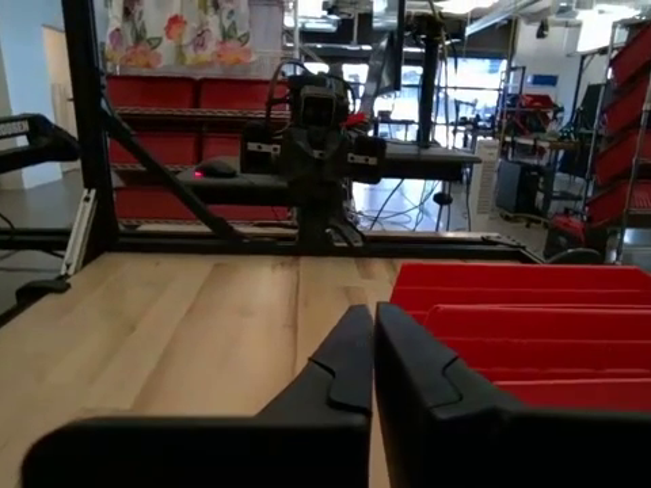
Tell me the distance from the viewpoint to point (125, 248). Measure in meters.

0.74

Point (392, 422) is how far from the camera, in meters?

0.08

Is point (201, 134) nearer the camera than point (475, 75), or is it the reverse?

point (201, 134)

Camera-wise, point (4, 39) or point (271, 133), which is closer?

point (271, 133)

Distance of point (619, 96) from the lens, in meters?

3.26

